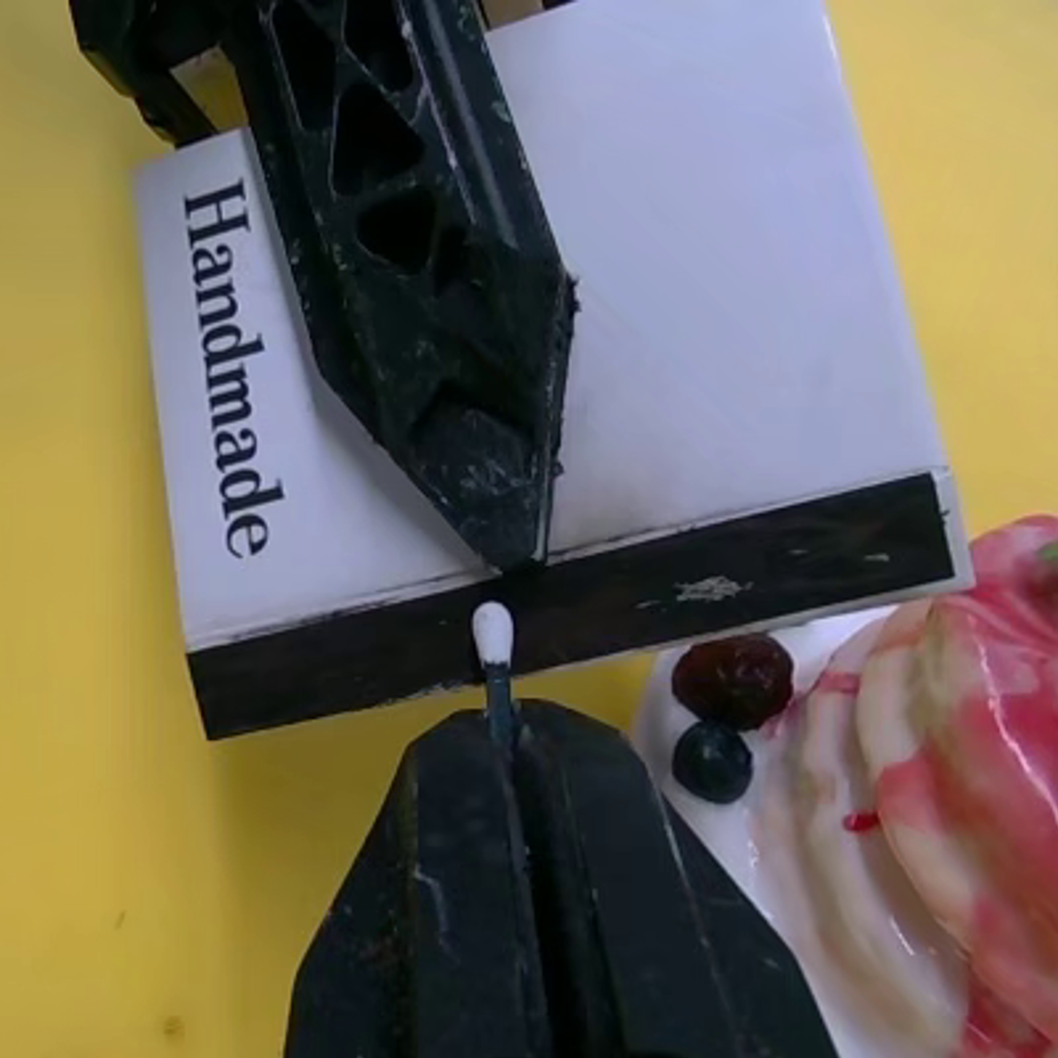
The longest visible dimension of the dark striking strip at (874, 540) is 8.2 centimeters.
